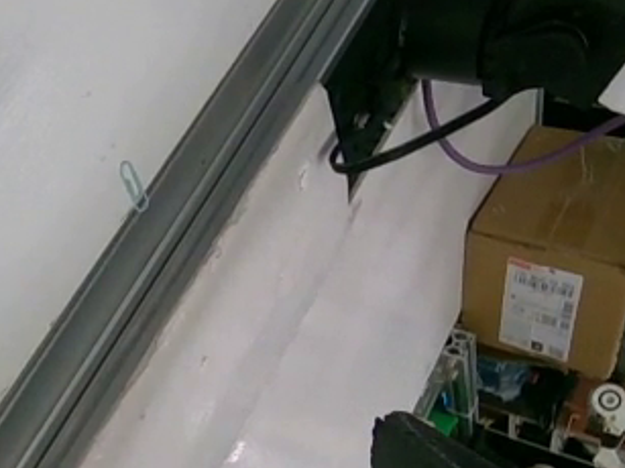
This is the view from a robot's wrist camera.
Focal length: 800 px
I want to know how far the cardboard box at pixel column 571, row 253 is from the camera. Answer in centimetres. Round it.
About 82 cm

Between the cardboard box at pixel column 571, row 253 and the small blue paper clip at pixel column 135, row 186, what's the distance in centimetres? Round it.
About 57 cm

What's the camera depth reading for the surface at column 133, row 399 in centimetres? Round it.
About 38 cm

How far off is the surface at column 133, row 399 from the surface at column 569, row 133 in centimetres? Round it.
About 72 cm

